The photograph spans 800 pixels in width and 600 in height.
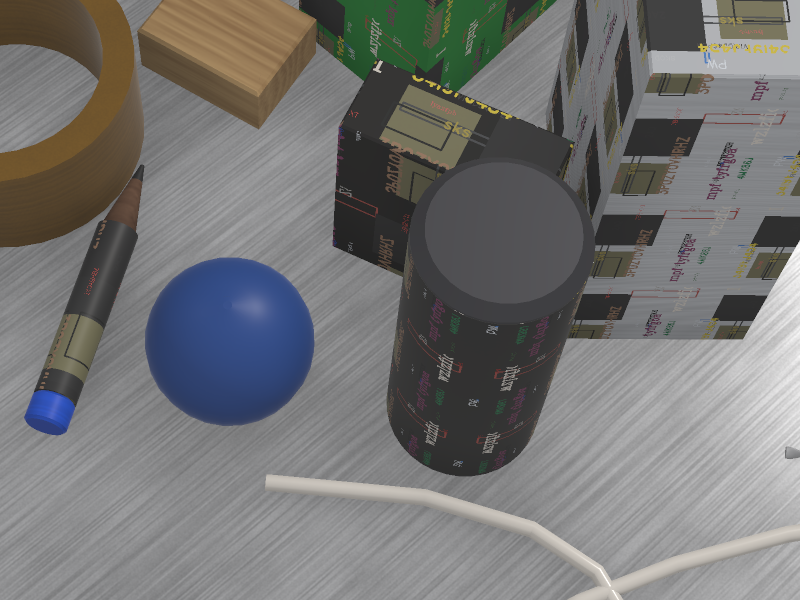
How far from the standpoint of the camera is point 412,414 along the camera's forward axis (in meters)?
0.573

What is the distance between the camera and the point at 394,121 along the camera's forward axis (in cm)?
56.5

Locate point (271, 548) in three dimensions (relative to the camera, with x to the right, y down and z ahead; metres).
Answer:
(-0.043, 0.083, 0.591)

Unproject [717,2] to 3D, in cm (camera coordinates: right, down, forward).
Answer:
(8.7, -8.2, 48.5)

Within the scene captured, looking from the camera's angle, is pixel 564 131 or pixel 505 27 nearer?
pixel 564 131

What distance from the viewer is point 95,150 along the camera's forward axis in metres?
0.605

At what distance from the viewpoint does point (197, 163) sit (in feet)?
2.140

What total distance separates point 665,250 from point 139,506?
19.6 centimetres

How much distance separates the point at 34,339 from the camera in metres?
0.618

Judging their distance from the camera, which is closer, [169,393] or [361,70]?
[169,393]

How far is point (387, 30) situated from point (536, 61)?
0.252 feet

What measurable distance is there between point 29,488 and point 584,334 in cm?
20.0

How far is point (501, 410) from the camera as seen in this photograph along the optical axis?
549mm

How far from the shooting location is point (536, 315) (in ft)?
1.603

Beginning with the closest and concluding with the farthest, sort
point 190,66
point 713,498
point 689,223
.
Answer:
point 689,223
point 713,498
point 190,66

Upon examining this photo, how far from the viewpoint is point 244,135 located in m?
0.659

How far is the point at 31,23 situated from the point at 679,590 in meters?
0.313
